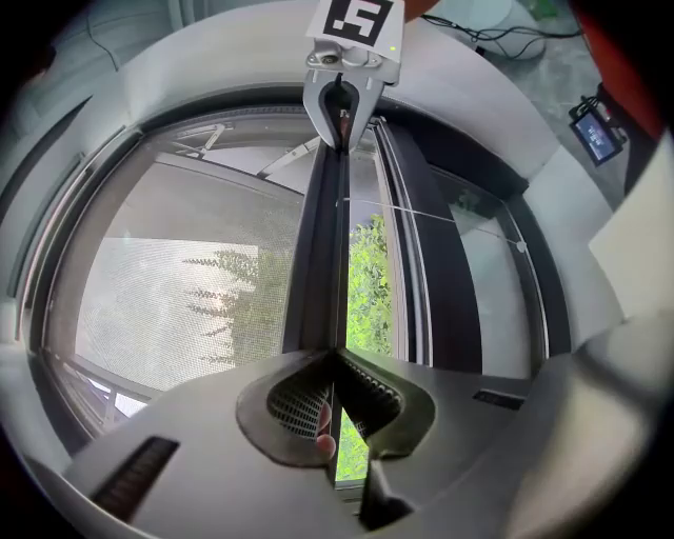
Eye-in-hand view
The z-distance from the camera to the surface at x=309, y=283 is 12.1 centimetres.
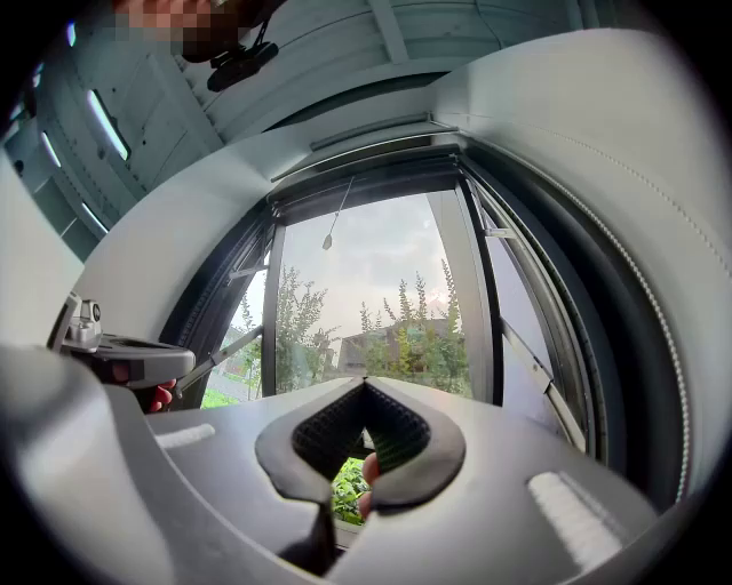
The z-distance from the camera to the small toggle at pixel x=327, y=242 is 57.1 centimetres.
